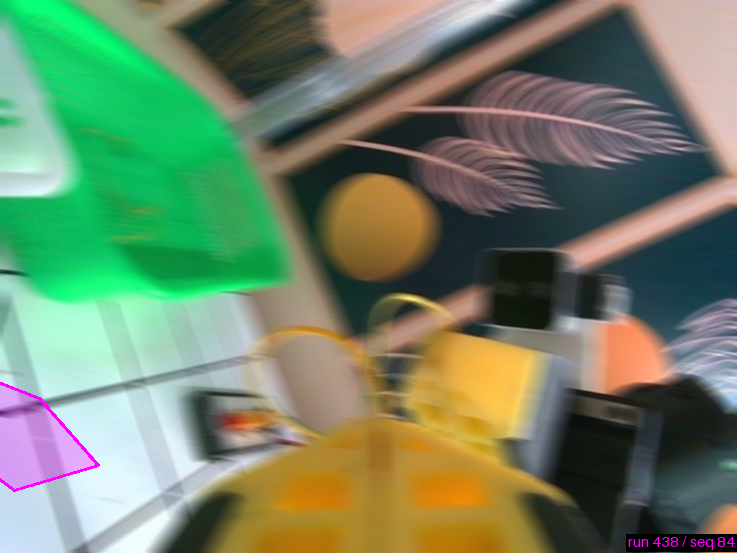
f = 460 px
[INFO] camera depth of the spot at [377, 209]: 75 cm
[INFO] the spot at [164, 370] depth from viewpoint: 44 cm
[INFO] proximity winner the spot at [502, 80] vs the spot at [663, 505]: the spot at [663, 505]
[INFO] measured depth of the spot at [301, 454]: 8 cm
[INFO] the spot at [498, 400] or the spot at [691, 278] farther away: the spot at [691, 278]
